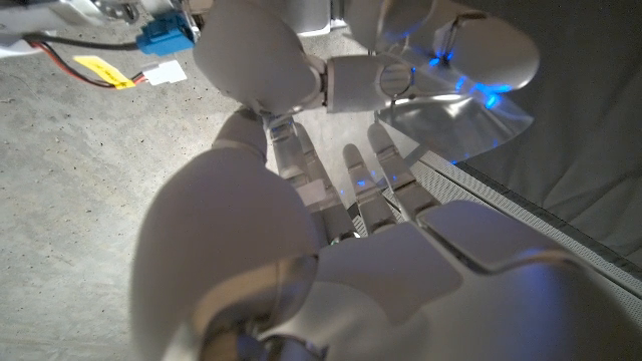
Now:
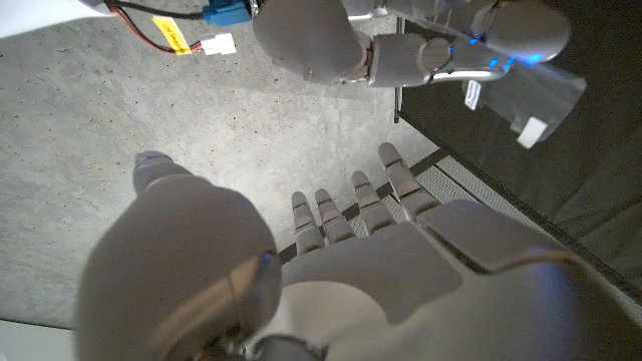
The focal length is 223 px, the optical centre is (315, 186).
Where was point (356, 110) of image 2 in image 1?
[336, 118]
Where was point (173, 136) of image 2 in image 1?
[147, 174]
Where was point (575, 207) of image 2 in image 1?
[563, 191]
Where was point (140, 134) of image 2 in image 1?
[110, 177]
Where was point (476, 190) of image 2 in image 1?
[462, 179]
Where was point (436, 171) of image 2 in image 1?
[424, 167]
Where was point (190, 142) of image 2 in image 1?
[166, 177]
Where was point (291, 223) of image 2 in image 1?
hidden
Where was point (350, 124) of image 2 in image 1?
[332, 133]
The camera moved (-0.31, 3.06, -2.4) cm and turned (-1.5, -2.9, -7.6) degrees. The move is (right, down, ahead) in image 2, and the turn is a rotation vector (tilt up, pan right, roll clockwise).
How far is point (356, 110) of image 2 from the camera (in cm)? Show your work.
Same point in image 1: (336, 118)
Lens distortion: small
Corrected for the turn = (336, 118) rotated by (1.5, 2.9, 7.6) degrees = (357, 115)
Parallax in y = 115 - 110 = 5 px, too small to triangulate
Depth ≈ 103.1 cm
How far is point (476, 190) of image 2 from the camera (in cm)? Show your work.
Same point in image 1: (462, 179)
Lens distortion: small
Corrected for the turn = (462, 179) rotated by (1.5, 2.9, 7.6) degrees = (479, 194)
Parallax in y = 194 - 190 = 4 px, too small to triangulate
Depth ≈ 135.8 cm
